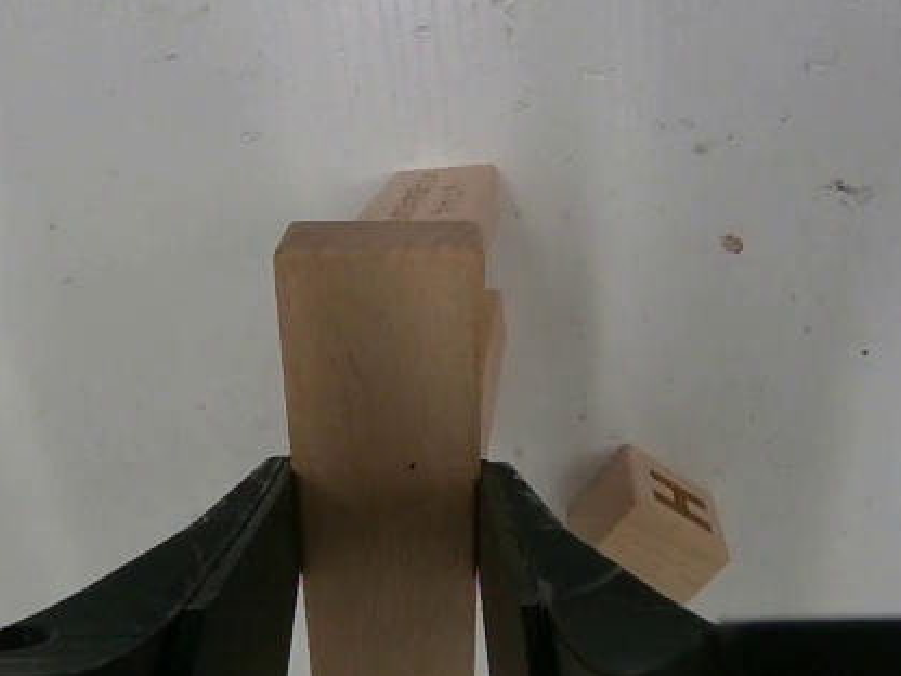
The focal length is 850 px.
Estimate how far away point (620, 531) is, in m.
0.211
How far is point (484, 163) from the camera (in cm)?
20.6
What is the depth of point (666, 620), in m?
0.078
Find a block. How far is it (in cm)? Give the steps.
Position in the image: (642, 514)
Edge pixels: (596, 481), (720, 568)
Span in pixels = sqrt((720 - 596)^2 + (568 - 481)^2) = 151 px
True span: about 3.9 cm
Depth = focal length * true span / span in pixels = 850 * 3.9 / 151 = 22.0 cm
